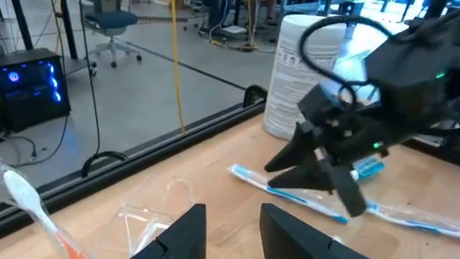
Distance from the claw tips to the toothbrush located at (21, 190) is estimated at 0.161 meters.
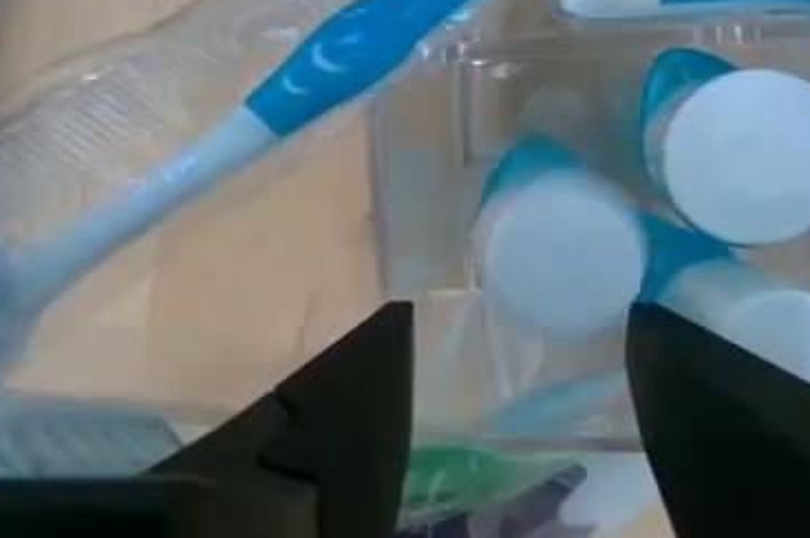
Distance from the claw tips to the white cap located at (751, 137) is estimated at 0.043 meters.
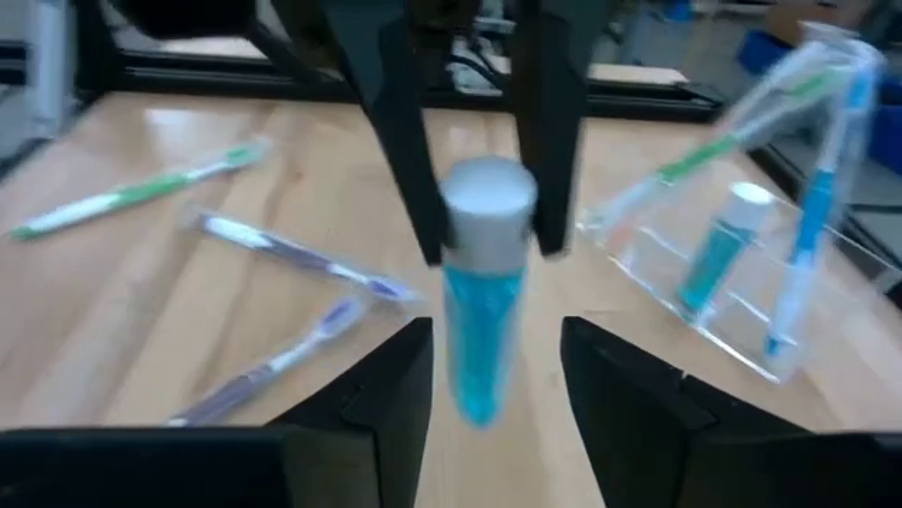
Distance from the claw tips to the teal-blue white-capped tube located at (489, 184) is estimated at 0.035 meters.
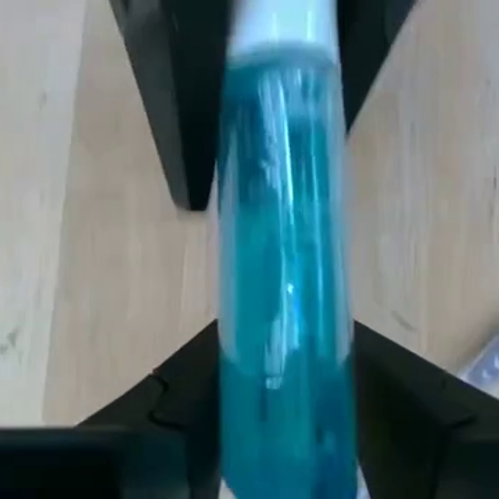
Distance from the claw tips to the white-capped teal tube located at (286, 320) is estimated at 0.046 meters.
